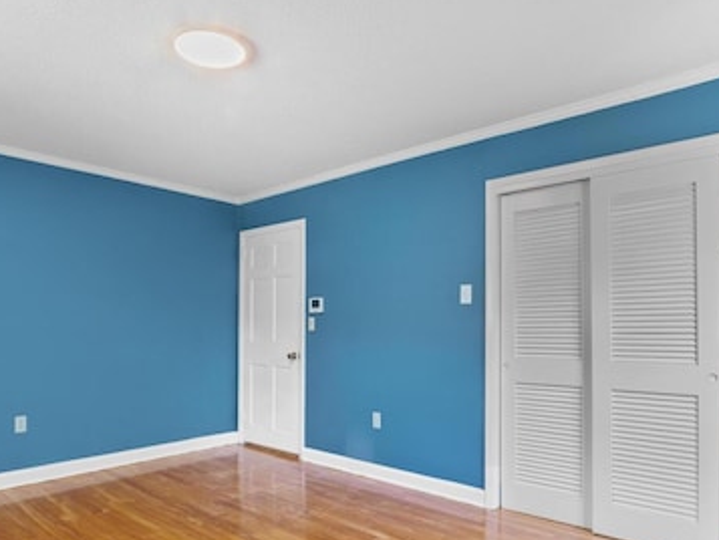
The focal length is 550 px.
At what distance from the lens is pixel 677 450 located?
2.77m

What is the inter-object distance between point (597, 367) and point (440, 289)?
3.92 ft

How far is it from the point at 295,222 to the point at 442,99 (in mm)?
2126

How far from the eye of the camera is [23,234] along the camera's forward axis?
163 inches

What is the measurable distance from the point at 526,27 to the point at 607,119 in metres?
1.03

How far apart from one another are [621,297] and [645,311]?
141 mm

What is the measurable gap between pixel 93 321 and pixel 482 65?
11.6 ft

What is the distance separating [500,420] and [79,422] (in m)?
3.23

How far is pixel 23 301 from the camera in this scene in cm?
411

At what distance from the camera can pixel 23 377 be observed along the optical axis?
4062 mm

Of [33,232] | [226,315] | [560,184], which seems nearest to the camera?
[560,184]

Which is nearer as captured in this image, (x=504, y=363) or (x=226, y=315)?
(x=504, y=363)

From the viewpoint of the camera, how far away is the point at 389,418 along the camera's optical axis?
410 cm

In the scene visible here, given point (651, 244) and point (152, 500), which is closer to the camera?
point (651, 244)

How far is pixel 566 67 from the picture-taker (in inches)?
110

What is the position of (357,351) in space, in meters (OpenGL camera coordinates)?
(-0.02, -0.66, -4.40)

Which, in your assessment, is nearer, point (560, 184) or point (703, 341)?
point (703, 341)

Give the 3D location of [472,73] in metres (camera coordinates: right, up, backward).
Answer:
(0.58, 1.00, -2.87)

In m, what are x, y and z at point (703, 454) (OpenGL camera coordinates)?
(1.69, -0.91, -2.68)

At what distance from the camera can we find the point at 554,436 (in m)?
3.28

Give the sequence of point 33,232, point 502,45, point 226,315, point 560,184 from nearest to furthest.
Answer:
point 502,45
point 560,184
point 33,232
point 226,315

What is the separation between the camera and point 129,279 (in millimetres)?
4710

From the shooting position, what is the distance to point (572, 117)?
10.8 feet
